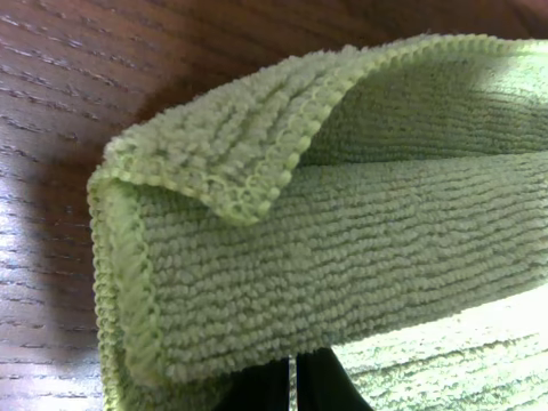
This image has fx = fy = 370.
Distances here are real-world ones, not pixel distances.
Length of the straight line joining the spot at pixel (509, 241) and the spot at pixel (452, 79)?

0.046 meters.

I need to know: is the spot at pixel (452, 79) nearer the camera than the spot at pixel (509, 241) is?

No.

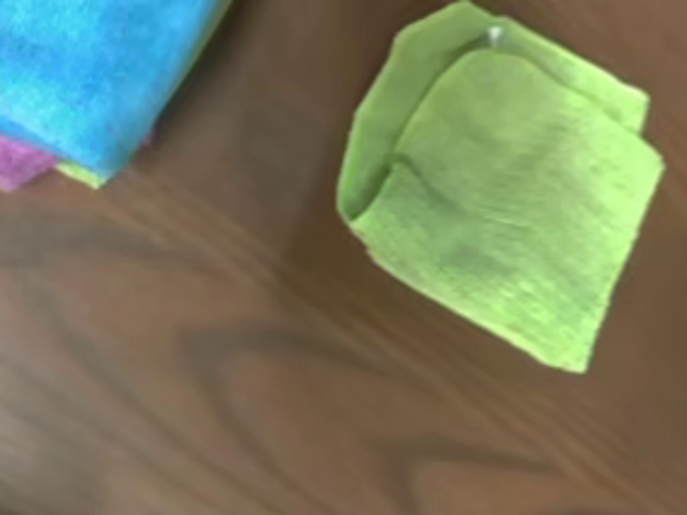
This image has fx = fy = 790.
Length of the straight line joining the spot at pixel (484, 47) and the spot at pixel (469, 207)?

0.081 meters.

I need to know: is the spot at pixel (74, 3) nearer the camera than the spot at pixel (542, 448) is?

Yes.

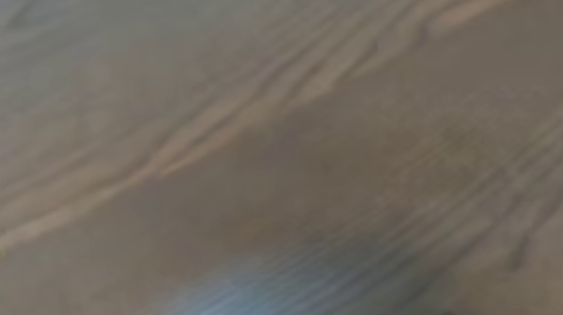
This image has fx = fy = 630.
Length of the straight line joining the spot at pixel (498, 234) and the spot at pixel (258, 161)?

0.158 meters.

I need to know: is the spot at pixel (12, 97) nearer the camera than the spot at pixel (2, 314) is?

No.

